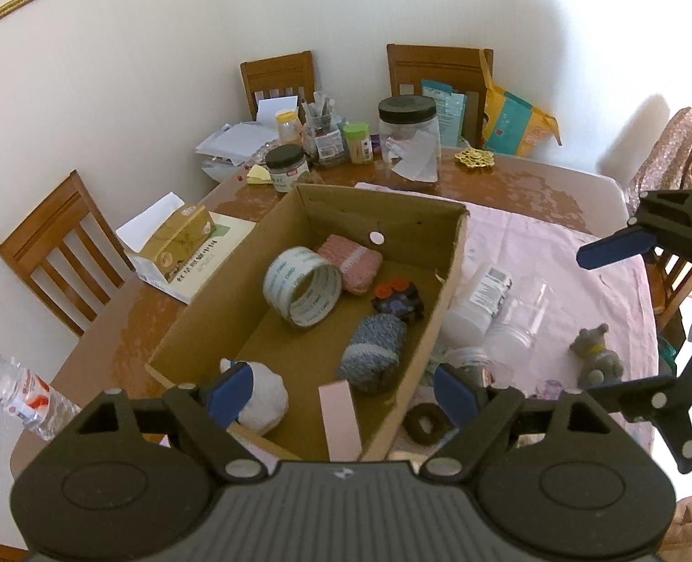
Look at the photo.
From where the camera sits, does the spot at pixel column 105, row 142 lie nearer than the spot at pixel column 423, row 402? no
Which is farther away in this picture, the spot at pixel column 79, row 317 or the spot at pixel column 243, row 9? the spot at pixel column 243, row 9
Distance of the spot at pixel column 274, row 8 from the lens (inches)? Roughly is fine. 41in
